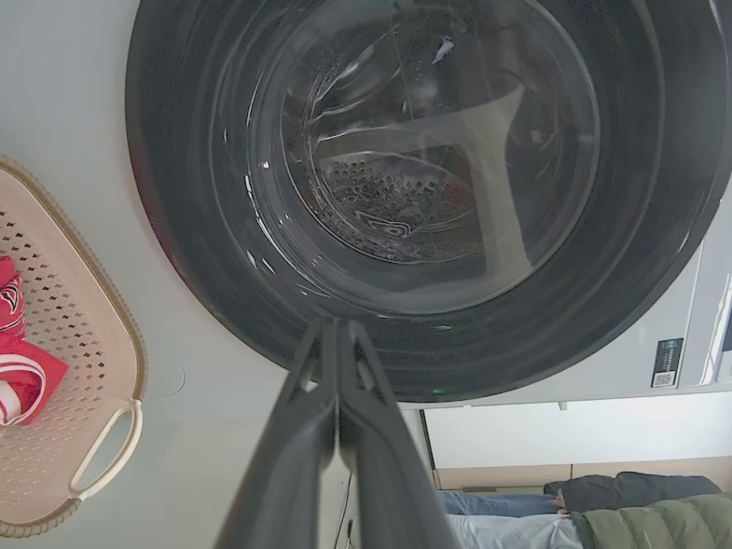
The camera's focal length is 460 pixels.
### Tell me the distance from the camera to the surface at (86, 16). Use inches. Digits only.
13.4

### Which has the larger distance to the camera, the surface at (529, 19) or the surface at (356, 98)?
surface at (356, 98)

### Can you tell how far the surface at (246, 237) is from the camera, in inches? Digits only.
16.3

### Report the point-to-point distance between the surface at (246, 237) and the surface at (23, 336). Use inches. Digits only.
9.3

